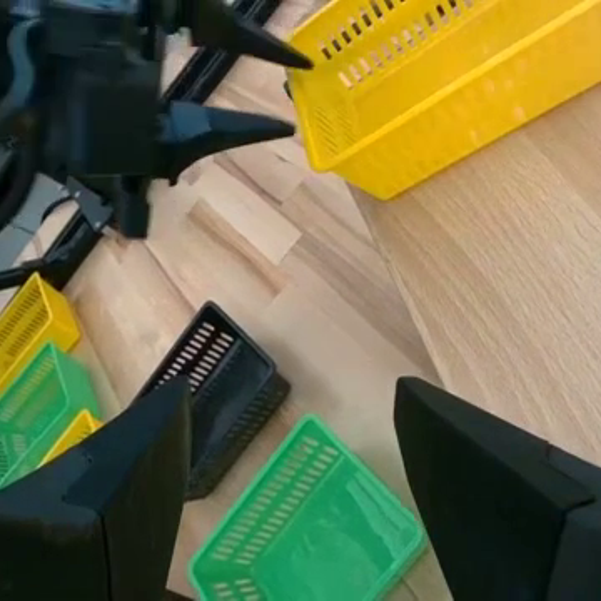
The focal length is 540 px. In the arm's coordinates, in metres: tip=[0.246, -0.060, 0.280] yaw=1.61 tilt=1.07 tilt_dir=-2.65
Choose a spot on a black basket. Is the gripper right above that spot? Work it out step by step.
Black basket: pixel (217, 359)
Where the gripper would land: (511, 506)
Offset right in the picture ≈ -0.263 m
Offset up in the picture ≈ 0.184 m
Picture right, in the arm's axes = (cos(yaw), sin(yaw)) = (cos(1.61), sin(1.61)) = (-0.039, 0.999)
Picture up, in the arm's axes = (-sin(yaw), cos(yaw)) = (-0.999, -0.039)
Move = offset right · picture right + offset up · picture up = -0.263 · (-0.039, 0.999) + 0.184 · (-0.999, -0.039) = (-0.174, -0.270) m
Target = tip + move = (0.246, -0.060) + (-0.174, -0.270) = (0.072, -0.330) m
Length of the move = √((-0.174)² + (-0.270)²) = 0.321 m
Lined up (within 0.02 m)? 0.321 ≥ 0.02, so no
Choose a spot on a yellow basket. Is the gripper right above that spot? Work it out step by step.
Yellow basket: pixel (493, 64)
Where the gripper would land: (511, 506)
Offset right in the picture ≈ 0.049 m, after correcting for the viewing angle (in raw pixels, the point is left of the landing spot)
Offset up in the picture ≈ 0.165 m
Picture right, in the arm's axes = (cos(yaw), sin(yaw)) = (cos(1.61), sin(1.61)) = (-0.039, 0.999)
Picture up, in the arm's axes = (-sin(yaw), cos(yaw)) = (-0.999, -0.039)
Move = offset right · picture right + offset up · picture up = 0.049 · (-0.039, 0.999) + 0.165 · (-0.999, -0.039) = (-0.167, 0.043) m
Target = tip + move = (0.246, -0.060) + (-0.167, 0.043) = (0.079, -0.017) m
Length of the move = √((-0.167)² + 0.043²) = 0.172 m
Lined up (within 0.02 m)? 0.172 ≥ 0.02, so no
